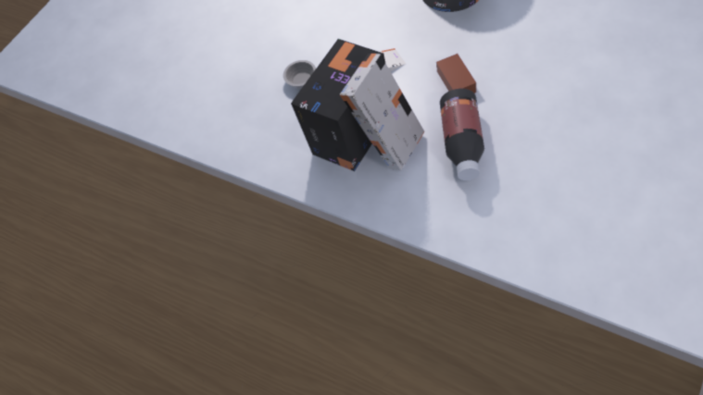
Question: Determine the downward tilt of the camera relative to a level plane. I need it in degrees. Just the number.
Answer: 58

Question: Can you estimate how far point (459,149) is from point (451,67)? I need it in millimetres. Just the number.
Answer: 172

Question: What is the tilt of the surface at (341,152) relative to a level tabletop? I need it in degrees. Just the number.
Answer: 90

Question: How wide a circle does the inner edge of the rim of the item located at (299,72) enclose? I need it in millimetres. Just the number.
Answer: 46

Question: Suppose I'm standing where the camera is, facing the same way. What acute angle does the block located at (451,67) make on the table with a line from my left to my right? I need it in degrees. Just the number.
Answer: 70

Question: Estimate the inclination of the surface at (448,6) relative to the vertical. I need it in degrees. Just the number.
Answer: 8

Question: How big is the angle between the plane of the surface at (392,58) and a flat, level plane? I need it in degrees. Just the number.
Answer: 19

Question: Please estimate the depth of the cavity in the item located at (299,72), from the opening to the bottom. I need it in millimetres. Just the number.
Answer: 16

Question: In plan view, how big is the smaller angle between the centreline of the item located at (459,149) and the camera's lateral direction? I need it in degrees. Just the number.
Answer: 88

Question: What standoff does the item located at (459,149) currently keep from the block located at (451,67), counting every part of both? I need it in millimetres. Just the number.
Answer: 22

